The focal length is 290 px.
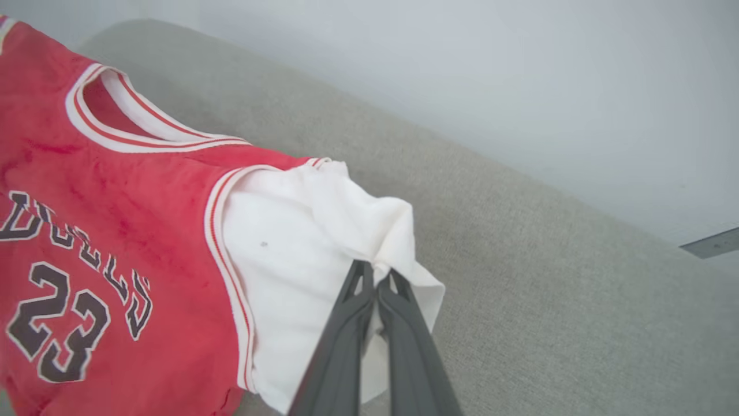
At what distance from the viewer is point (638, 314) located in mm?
256

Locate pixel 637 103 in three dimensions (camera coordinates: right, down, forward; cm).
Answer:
(28.5, -11.0, 29.5)

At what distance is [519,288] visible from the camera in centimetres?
26.1

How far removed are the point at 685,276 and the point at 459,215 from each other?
23.6cm

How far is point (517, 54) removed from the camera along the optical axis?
1.039 feet

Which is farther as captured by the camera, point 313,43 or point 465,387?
point 313,43

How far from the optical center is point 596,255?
0.280 metres

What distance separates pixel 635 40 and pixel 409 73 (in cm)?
24.9

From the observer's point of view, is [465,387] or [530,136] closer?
[465,387]

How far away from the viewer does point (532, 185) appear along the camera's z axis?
0.315 meters

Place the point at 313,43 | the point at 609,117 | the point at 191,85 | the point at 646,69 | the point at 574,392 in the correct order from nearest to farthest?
the point at 574,392 → the point at 646,69 → the point at 609,117 → the point at 191,85 → the point at 313,43

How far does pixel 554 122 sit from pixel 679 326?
0.250 metres

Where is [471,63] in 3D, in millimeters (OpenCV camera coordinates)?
(126, -177, 352)

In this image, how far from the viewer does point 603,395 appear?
226 mm

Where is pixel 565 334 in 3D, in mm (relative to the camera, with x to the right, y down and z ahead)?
(170, 111, 245)

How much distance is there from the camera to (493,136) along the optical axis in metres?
0.425

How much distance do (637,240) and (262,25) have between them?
0.598 meters

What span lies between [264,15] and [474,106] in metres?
0.364

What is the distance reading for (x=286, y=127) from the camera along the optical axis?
1.114 feet

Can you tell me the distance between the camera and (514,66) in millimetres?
329

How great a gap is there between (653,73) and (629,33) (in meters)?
0.050

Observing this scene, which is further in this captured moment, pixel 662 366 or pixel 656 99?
pixel 656 99

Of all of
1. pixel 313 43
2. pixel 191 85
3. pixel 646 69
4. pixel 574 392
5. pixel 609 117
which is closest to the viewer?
pixel 574 392
